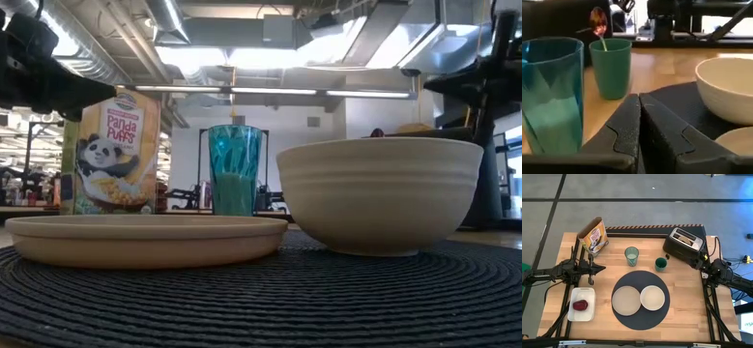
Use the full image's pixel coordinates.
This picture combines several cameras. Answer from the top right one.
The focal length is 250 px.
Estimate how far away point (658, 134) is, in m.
0.073
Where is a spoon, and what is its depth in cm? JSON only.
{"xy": [601, 33], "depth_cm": 49.7}
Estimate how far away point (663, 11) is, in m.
0.701
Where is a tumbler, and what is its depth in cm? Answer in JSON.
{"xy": [542, 103], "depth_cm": 25.2}
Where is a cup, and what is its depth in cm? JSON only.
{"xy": [611, 68], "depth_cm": 44.7}
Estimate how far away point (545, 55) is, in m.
0.313
